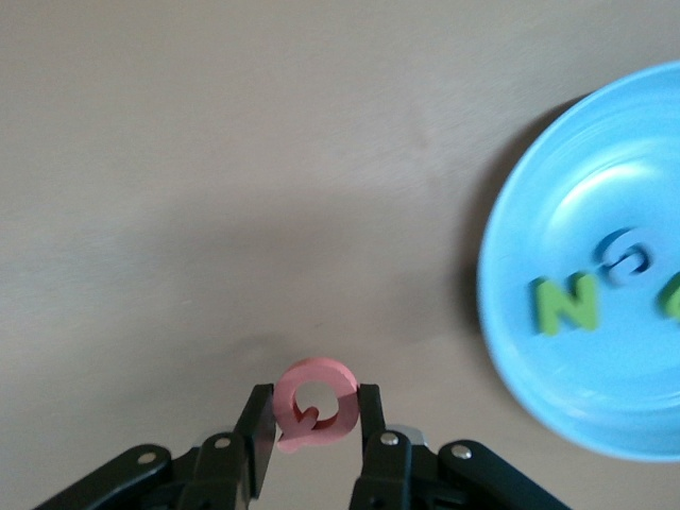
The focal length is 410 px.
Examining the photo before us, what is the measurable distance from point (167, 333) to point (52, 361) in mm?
70

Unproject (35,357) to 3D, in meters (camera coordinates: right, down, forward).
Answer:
(-0.175, 0.058, 0.232)

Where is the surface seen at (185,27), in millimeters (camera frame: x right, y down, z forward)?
(-80, -117, 207)

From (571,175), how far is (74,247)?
0.266m

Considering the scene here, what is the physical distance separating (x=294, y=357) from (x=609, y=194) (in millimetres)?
188

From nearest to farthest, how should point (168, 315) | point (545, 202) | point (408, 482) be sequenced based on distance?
point (408, 482) → point (545, 202) → point (168, 315)

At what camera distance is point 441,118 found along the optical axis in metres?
0.212

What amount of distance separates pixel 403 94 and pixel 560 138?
0.079 metres

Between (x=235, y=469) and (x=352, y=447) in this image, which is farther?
(x=352, y=447)

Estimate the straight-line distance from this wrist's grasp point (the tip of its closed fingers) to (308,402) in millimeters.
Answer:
76

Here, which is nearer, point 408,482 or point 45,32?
point 408,482

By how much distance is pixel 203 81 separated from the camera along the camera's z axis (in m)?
0.211

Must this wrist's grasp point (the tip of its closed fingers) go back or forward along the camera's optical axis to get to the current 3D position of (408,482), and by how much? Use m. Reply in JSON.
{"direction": "back", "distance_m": 0.071}

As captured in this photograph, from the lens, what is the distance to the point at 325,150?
215mm

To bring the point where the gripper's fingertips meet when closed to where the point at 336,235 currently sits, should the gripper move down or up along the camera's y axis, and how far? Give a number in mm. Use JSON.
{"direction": "up", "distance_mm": 71}

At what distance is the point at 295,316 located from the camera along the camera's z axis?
0.227m

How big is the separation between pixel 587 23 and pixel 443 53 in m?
0.073

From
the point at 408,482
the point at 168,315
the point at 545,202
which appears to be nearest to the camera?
the point at 408,482

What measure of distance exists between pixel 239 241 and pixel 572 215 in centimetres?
17.6

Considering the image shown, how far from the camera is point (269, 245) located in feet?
0.729

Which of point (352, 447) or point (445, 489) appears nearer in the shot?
point (445, 489)

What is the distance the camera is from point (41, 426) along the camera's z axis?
239mm

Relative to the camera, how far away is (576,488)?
239 mm

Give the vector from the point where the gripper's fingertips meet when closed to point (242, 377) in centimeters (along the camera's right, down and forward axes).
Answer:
(-4.6, 0.9, 6.9)

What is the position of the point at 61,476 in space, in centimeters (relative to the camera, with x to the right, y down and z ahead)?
(-16.8, 13.1, 24.3)

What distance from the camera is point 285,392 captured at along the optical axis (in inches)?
6.10

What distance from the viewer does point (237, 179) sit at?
218mm
